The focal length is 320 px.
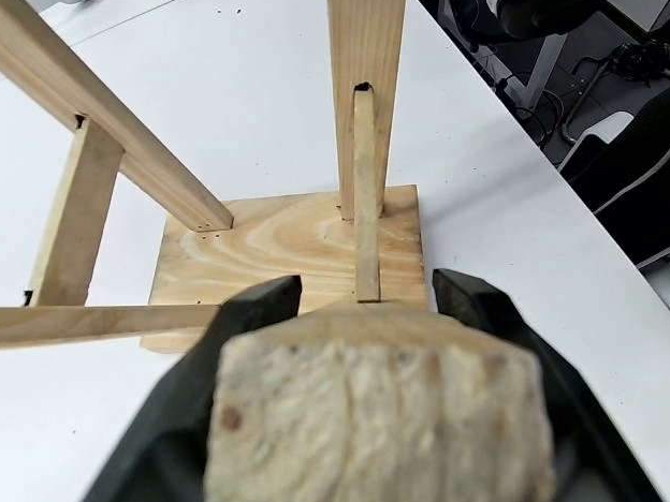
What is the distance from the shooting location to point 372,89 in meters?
0.141

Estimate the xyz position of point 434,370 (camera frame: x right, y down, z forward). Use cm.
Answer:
(1.6, 1.9, 4.9)

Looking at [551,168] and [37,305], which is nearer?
[37,305]

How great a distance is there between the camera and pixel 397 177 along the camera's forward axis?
0.290m

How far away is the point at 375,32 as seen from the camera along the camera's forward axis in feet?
0.405

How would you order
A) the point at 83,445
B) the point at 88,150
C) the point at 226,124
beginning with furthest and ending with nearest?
the point at 226,124 → the point at 83,445 → the point at 88,150

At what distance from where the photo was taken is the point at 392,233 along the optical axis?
23.4 centimetres

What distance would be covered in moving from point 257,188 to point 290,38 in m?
0.189

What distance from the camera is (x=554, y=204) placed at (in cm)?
26.2

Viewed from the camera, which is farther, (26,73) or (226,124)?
(226,124)

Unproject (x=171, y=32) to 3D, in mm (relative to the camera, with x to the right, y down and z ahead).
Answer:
(-192, -256, 408)

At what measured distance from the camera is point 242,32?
1.275ft

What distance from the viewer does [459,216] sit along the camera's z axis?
26.9cm

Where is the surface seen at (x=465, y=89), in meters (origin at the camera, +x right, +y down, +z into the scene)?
(0.125, -0.154, 0.315)

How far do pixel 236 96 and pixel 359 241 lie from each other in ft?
1.023

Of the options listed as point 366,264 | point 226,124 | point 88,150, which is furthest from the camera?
point 226,124

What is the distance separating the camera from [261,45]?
14.79 inches

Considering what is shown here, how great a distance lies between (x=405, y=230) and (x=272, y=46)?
0.275 m

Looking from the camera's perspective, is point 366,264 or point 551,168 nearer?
point 366,264

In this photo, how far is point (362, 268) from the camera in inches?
4.04

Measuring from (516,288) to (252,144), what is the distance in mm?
268

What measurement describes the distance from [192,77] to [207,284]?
0.262 meters

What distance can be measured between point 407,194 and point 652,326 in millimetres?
203
